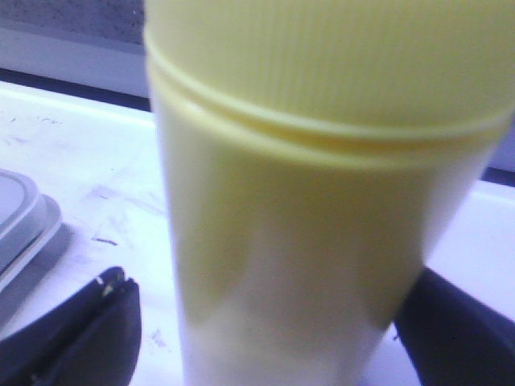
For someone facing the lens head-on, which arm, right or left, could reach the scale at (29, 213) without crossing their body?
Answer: right
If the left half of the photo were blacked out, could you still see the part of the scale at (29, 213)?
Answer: no
